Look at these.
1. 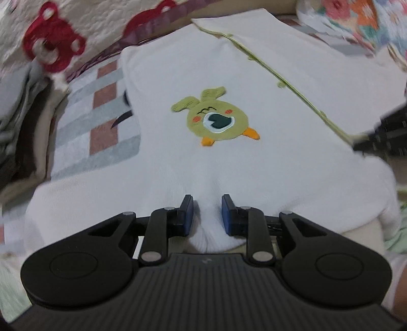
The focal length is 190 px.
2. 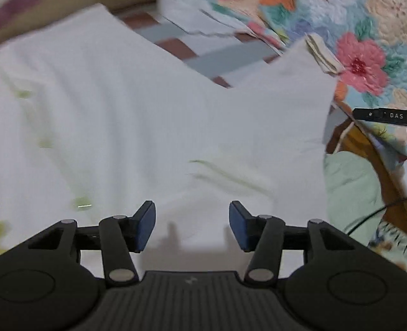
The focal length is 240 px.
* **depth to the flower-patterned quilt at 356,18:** 0.396 meters
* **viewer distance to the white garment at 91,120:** 0.300 meters
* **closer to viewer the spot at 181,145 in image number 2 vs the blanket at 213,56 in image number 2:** the spot at 181,145 in image number 2
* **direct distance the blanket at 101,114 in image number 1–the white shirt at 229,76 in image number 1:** 0.281 meters
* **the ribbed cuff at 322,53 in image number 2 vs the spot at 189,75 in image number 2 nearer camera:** the spot at 189,75 in image number 2
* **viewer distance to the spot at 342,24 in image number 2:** 0.434 meters
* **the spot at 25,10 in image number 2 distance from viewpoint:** 0.288 meters
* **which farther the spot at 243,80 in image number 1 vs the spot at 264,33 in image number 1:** the spot at 264,33 in image number 1
